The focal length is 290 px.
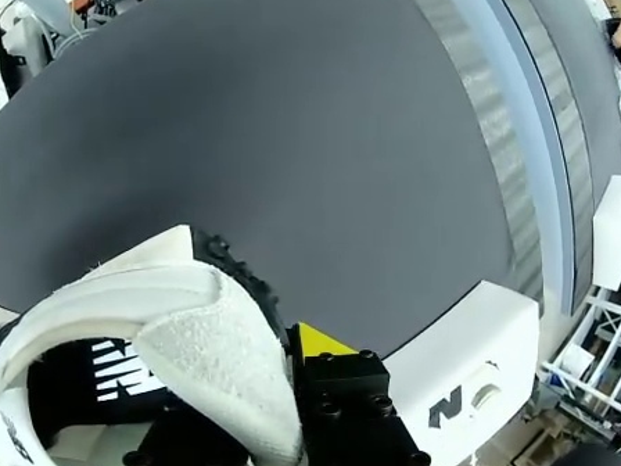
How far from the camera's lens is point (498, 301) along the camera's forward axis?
1.383 ft

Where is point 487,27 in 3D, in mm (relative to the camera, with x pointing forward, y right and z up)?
(558, 522, 556)

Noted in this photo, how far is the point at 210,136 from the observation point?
335mm

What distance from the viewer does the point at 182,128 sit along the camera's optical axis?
0.32 metres

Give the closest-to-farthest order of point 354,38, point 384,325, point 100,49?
point 100,49
point 354,38
point 384,325

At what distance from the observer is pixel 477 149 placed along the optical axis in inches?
17.77

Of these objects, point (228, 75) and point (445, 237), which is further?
point (445, 237)

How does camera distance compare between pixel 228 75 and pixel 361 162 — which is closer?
pixel 228 75

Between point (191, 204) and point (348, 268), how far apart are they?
9.05 inches

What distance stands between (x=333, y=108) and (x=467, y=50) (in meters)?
0.34

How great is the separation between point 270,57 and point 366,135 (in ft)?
0.56

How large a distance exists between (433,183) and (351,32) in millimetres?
265

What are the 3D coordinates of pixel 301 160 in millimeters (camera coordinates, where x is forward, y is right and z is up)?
(372, -11, 94)

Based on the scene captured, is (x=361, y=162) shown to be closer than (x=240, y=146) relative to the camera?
No

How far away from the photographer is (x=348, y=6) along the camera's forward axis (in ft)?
1.16

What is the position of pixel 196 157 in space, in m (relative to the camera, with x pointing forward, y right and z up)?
(0.335, -0.141, 0.093)

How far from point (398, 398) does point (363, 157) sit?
1.151 ft

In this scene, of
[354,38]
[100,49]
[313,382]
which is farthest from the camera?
[354,38]

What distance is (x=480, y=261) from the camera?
0.49m

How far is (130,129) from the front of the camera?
304 millimetres

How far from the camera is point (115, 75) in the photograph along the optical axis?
0.28 metres

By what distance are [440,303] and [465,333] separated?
3.09 inches

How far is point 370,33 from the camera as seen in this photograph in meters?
0.37
